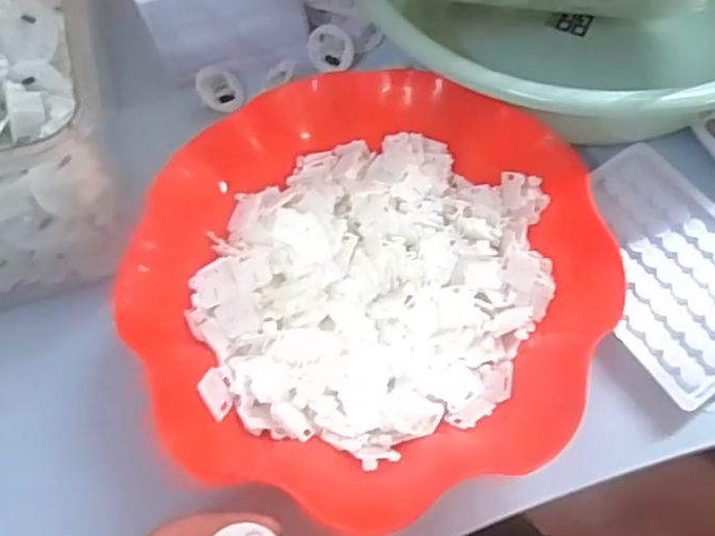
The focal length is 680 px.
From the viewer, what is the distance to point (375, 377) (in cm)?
33.6

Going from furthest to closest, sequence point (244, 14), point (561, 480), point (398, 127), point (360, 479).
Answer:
point (244, 14) → point (398, 127) → point (561, 480) → point (360, 479)

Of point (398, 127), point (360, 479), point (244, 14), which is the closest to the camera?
point (360, 479)

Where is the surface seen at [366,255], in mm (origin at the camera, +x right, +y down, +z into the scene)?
(5, -7, 362)

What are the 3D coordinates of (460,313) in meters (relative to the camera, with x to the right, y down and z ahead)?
(0.053, 0.023, 0.345)

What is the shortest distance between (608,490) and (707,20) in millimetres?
771

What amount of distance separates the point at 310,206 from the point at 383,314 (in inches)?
2.75

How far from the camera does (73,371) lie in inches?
15.35

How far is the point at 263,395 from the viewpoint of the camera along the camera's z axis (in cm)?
31.9

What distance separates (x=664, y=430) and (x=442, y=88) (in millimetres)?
210

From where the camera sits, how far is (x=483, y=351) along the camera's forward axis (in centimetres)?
33.9

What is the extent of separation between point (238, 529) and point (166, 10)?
0.985ft

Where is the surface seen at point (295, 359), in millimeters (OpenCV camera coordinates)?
(-29, 43, 333)

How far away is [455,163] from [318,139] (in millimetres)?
79

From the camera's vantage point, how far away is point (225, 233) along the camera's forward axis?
37.6 cm

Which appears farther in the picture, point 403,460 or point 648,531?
point 648,531

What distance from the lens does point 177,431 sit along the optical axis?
0.972ft

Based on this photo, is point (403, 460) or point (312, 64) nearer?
point (403, 460)

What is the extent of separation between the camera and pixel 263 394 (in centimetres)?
32.0

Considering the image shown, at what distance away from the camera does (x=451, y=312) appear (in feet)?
1.132

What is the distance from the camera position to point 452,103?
0.363m

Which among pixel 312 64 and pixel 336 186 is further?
pixel 312 64

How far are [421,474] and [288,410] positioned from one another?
0.067 m
